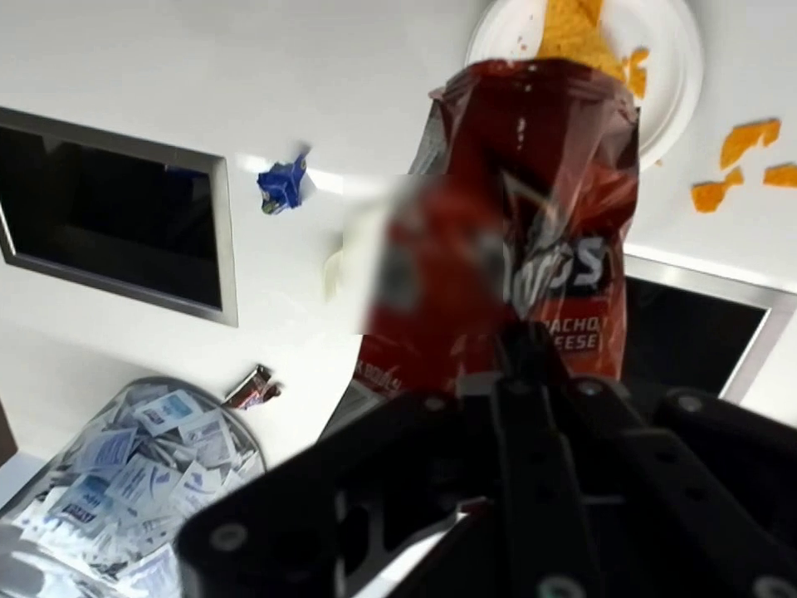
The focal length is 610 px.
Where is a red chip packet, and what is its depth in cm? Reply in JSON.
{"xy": [506, 231], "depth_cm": 15.7}
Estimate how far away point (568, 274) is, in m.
0.168
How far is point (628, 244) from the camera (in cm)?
46.1
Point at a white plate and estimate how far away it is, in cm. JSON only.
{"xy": [650, 30], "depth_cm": 37.7}
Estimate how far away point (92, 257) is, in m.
0.646
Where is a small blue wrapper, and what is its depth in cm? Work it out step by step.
Position in the image: (277, 181)
Edge pixels: (278, 162), (292, 208)
Size in pixels = √((292 − 278)² + (208 − 162)²) = 48 px
True size ≈ 3.9 cm
Distance from the camera = focal length × true size ÷ size in pixels = 610 × 3.9 ÷ 48 = 49.6 cm
